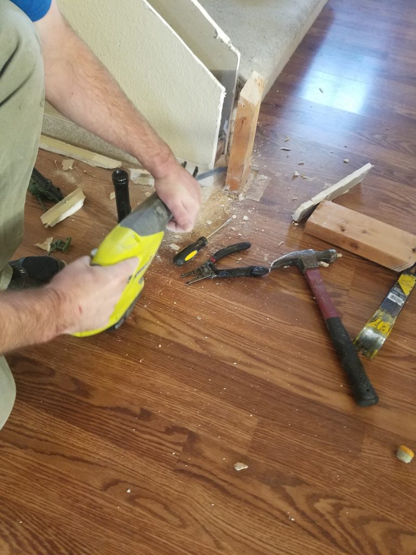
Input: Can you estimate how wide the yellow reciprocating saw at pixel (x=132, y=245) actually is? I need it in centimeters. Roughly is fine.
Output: 9 centimeters
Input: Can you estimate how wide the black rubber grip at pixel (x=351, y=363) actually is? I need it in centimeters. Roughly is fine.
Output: 3 centimeters
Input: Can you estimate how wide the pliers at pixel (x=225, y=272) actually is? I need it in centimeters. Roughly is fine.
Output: 6 centimeters
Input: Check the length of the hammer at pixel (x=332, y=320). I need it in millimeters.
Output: 336 millimeters
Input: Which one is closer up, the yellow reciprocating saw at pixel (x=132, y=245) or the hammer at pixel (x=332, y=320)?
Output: The yellow reciprocating saw
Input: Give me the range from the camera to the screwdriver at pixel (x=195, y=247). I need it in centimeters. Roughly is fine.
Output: 121 centimeters
